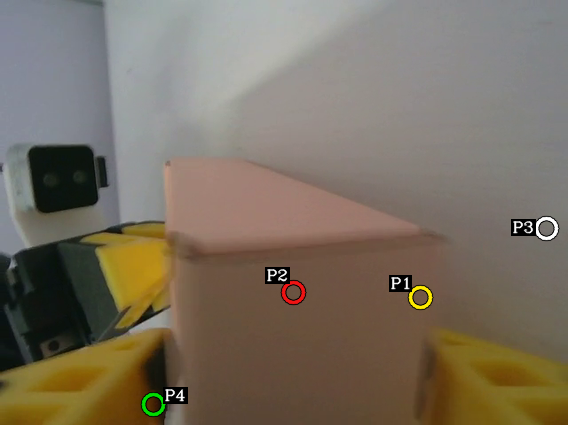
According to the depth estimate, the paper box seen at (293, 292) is 7 centimetres from the camera.
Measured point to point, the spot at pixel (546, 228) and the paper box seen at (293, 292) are 6 centimetres apart.
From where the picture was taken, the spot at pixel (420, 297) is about 7 centimetres away.
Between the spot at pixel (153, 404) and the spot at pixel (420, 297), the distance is 7 centimetres.
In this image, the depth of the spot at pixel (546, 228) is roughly 8 centimetres.
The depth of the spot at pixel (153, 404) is 8 centimetres.
